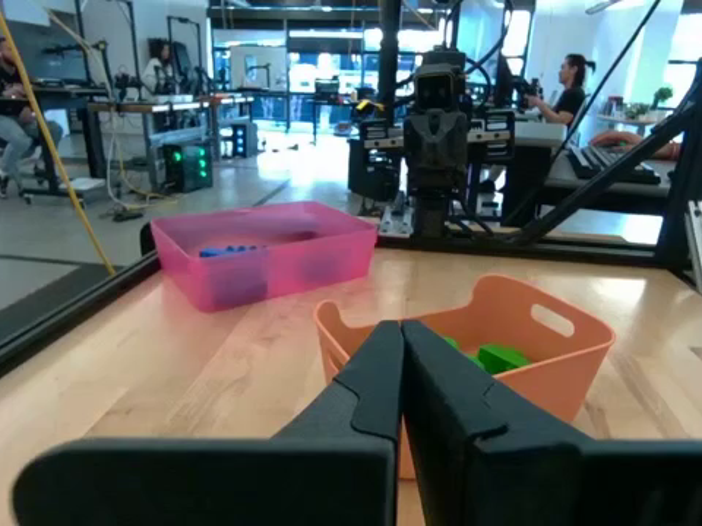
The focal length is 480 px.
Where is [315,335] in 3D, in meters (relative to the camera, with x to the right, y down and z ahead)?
(-0.037, 0.074, 0.485)

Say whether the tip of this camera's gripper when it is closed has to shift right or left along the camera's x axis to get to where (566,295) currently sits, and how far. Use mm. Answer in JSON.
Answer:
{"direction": "right", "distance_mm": 264}

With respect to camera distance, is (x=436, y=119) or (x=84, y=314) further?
(x=436, y=119)

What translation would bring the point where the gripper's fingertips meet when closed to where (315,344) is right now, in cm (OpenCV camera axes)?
(-4.6, 6.0, 36.0)

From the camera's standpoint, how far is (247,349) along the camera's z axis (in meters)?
0.453

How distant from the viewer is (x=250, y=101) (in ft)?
15.124

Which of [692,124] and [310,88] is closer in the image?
[692,124]

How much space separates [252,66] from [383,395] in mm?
4905

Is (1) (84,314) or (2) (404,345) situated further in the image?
(1) (84,314)

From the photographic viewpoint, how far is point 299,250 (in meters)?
0.562

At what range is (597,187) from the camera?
2.256ft

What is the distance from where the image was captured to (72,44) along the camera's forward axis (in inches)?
161.18

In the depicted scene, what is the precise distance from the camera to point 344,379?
76 mm

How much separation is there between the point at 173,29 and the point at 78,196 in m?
1.754

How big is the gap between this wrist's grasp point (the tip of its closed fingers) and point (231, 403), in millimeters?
300

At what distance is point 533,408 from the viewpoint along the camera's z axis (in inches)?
2.60

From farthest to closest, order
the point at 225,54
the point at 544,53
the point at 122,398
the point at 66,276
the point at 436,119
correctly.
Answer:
1. the point at 225,54
2. the point at 544,53
3. the point at 66,276
4. the point at 436,119
5. the point at 122,398

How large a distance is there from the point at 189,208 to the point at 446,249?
3647 millimetres

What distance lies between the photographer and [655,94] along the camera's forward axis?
161.43 inches

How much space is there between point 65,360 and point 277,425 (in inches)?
8.57

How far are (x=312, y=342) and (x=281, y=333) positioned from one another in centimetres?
3.6

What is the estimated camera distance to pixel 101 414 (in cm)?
35.7

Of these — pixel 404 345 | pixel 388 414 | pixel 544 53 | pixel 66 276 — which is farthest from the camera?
pixel 544 53

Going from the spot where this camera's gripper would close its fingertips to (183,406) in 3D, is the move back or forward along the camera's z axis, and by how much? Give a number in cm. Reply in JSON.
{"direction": "forward", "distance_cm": 25.9}

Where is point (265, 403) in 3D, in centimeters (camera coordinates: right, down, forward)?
(-6.8, 11.2, 37.6)

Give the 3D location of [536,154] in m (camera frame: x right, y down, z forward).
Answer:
(0.396, -0.233, 1.012)

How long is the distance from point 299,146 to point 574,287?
472.3cm
